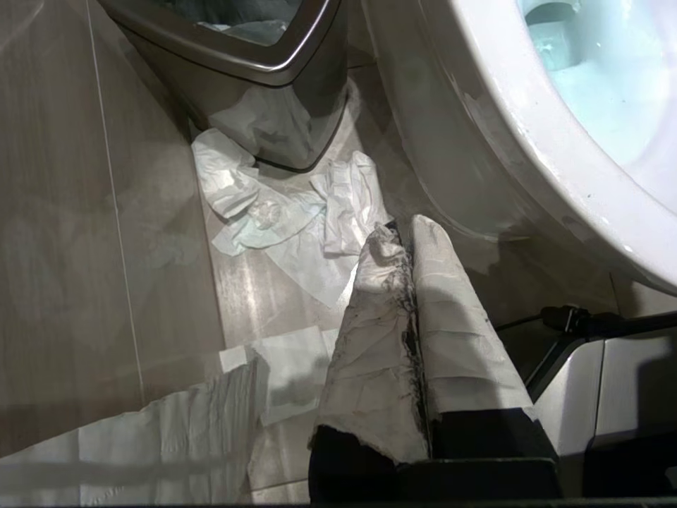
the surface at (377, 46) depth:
30 inches
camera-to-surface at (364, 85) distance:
30 inches
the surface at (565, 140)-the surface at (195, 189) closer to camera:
the surface at (565, 140)
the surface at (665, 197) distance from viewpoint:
16 inches
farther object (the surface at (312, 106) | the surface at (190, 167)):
the surface at (190, 167)
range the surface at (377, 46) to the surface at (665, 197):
20 inches
